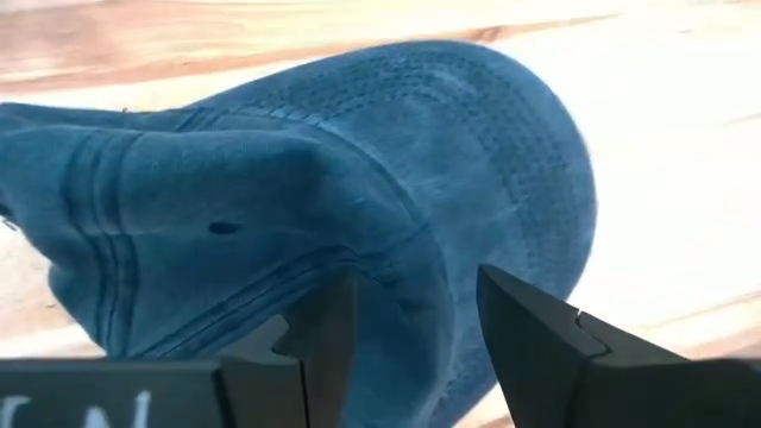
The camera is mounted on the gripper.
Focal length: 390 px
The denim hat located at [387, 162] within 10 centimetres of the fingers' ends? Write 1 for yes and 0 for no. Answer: 1
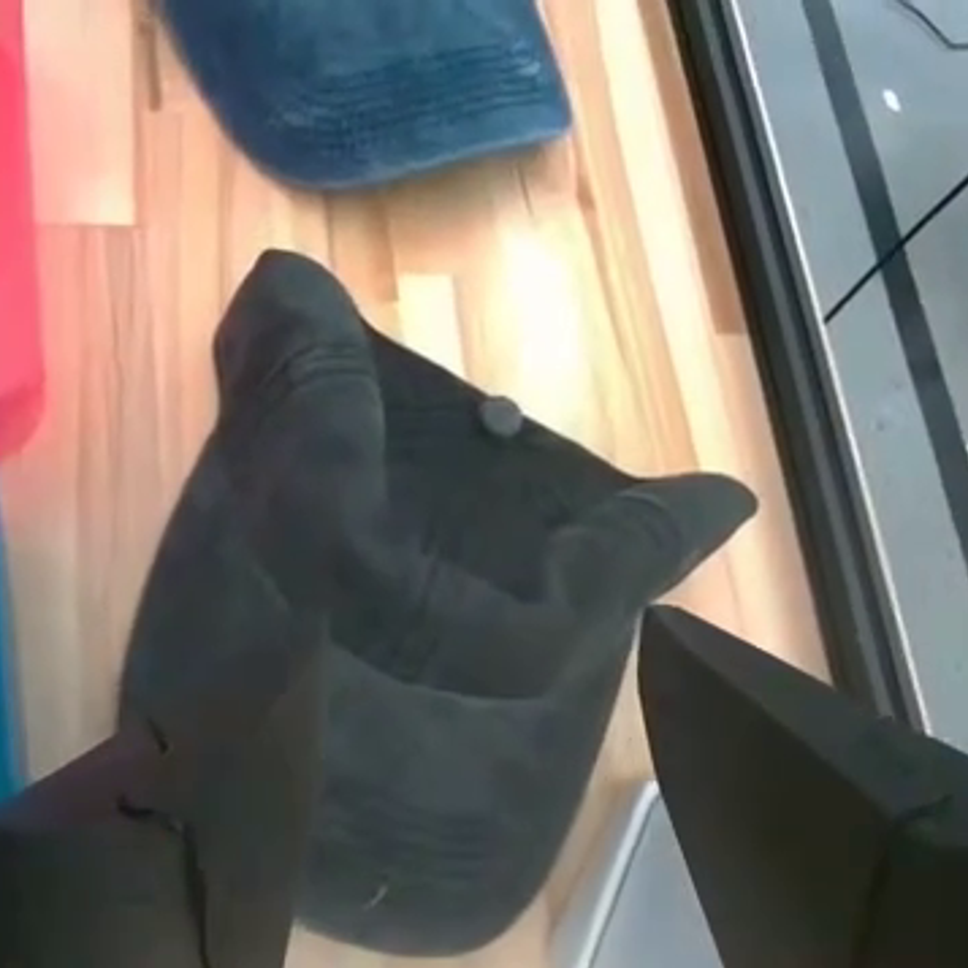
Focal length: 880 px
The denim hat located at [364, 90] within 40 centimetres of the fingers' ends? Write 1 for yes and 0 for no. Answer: 1
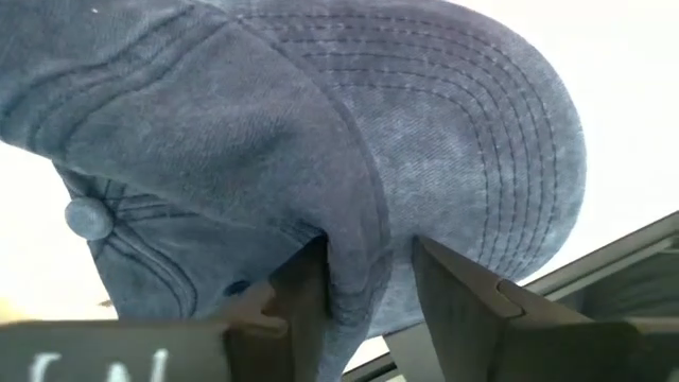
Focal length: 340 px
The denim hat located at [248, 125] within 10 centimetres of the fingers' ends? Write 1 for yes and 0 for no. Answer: 1
